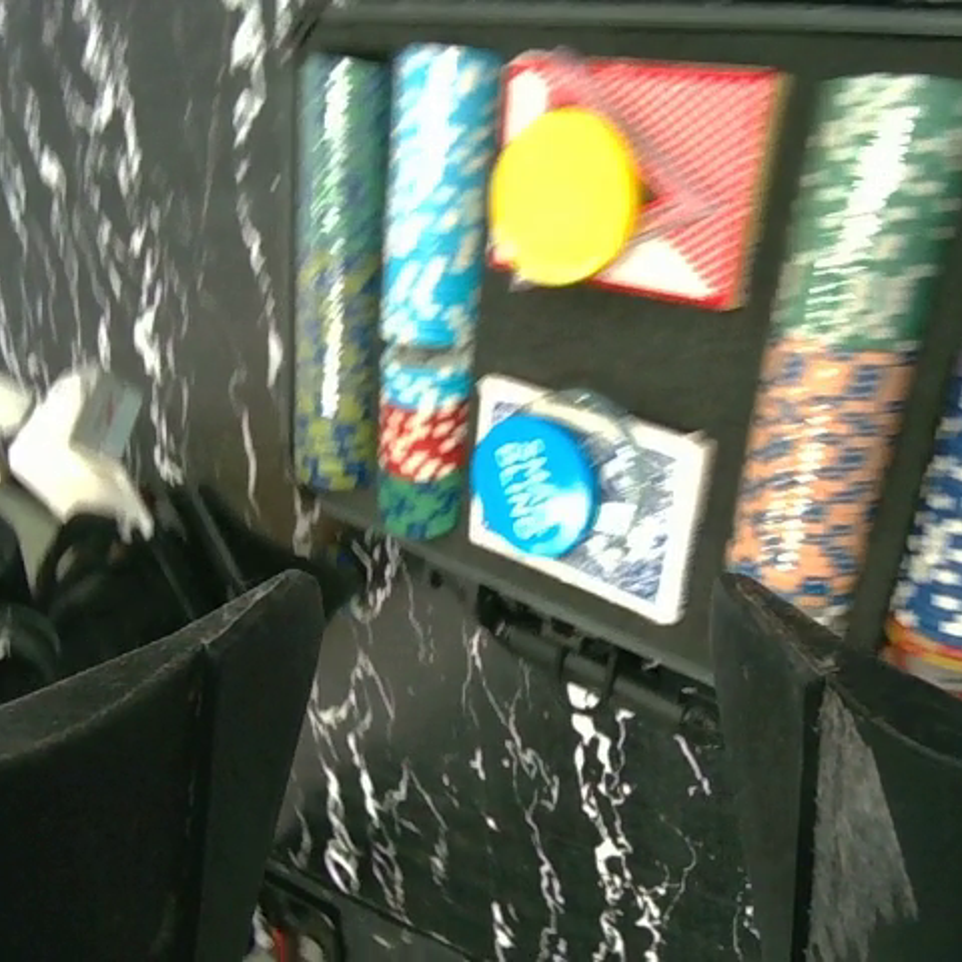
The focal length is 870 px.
Prompt: Under 2.8 inches from my fingertips to the yellow disc at pixel (568, 189)? (yes/no)
Response: No

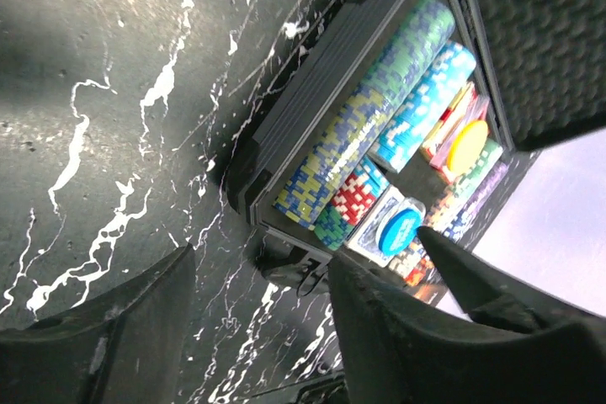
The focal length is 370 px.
Prompt: Under 15 inches from my fingertips to the blue disc at pixel (398, 233)? (yes/no)
Response: Yes

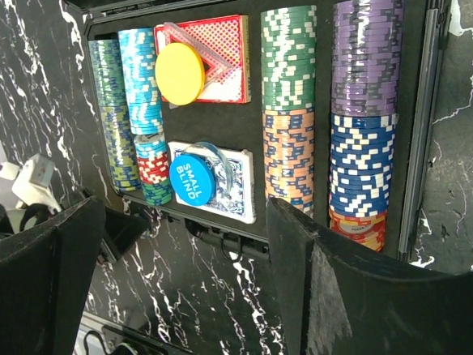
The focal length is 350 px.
Prompt: Under 4 inches from my fingertips to the yellow disc at pixel (180, 71)? (yes/no)
Response: No

